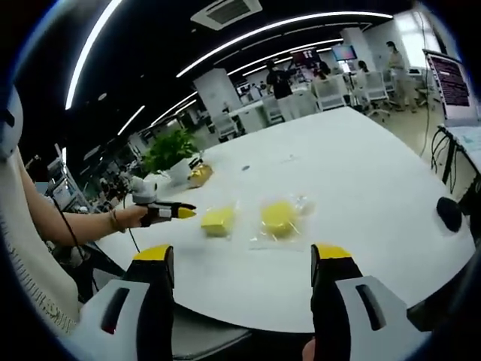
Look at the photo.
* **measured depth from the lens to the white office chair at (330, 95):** 2152 millimeters.
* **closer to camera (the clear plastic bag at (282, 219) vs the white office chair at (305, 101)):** The clear plastic bag.
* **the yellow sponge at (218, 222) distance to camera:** 422 millimeters.
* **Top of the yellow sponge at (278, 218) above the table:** 43 millimeters.
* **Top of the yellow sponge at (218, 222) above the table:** 42 millimeters.
